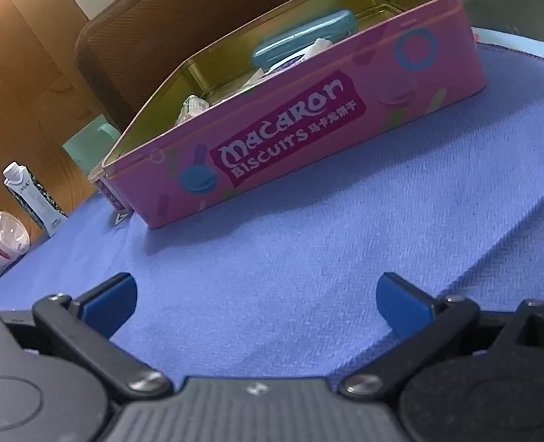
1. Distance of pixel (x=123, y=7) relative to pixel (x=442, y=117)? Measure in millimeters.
490 millimeters
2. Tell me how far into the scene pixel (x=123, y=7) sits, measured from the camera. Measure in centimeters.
45.4 centimeters
